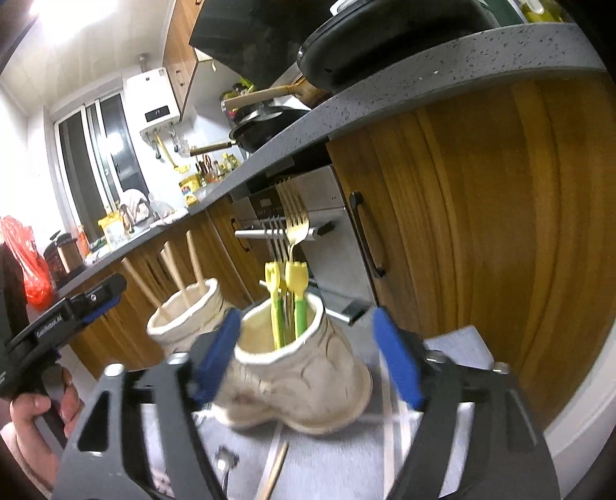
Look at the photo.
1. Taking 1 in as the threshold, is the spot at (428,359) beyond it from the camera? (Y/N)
Y
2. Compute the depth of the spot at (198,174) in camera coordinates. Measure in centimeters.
approximately 149.3 cm
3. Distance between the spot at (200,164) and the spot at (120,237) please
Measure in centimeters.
approximately 79.2 cm
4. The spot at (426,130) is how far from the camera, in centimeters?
approximately 21.3 cm
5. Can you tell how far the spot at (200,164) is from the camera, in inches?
approximately 58.8 in
